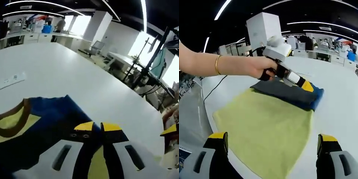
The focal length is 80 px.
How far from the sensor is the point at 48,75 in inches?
10.50

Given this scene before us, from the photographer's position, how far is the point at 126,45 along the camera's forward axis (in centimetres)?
362.3

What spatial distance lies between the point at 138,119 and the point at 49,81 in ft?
1.144

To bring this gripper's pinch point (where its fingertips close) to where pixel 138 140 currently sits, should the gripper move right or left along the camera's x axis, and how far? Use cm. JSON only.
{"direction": "right", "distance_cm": 13.5}

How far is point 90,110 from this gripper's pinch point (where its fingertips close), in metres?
0.092

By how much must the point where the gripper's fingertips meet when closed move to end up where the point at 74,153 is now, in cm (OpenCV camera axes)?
(-2.3, 0.2, -7.7)

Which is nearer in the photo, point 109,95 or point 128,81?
point 109,95

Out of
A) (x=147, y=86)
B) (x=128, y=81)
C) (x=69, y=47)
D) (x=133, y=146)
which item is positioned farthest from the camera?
(x=69, y=47)

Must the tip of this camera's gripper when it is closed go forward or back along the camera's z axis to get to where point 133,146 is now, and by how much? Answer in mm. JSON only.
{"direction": "back", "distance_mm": 79}

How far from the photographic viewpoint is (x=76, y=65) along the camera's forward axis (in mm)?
415

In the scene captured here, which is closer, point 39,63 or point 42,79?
point 42,79

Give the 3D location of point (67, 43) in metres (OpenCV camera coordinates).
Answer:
(-0.815, -1.614, 2.414)

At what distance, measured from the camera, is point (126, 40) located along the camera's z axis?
11.410 feet

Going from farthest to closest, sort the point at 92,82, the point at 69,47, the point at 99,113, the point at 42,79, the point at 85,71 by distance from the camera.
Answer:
1. the point at 69,47
2. the point at 85,71
3. the point at 92,82
4. the point at 42,79
5. the point at 99,113

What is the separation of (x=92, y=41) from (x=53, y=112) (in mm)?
4108

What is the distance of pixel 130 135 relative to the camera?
17.8cm

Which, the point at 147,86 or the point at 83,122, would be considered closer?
the point at 83,122

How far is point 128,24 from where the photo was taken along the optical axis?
9.878 feet

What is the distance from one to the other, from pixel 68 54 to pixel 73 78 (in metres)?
0.320

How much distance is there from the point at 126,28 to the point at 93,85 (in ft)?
16.361

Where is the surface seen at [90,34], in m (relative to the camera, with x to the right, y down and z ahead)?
(-0.020, -2.788, 3.356)

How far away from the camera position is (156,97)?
1065 mm

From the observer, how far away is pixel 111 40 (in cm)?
395.0

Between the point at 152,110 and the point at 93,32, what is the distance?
416.8cm

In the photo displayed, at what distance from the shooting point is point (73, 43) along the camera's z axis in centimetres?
239.3

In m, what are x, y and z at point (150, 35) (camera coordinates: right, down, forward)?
(3.239, -2.968, 2.535)

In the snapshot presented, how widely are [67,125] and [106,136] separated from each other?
0.109 meters
